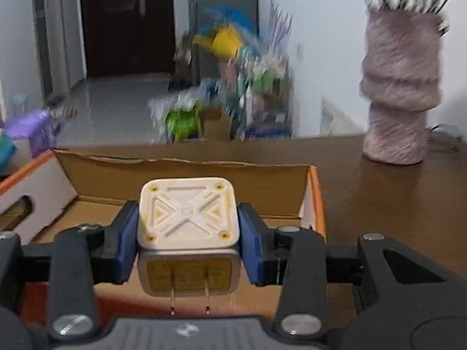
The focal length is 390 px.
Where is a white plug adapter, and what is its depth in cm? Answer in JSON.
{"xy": [187, 215], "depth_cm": 13.1}
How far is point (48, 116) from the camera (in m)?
0.67
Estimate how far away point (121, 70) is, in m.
4.89
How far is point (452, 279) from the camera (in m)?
0.06
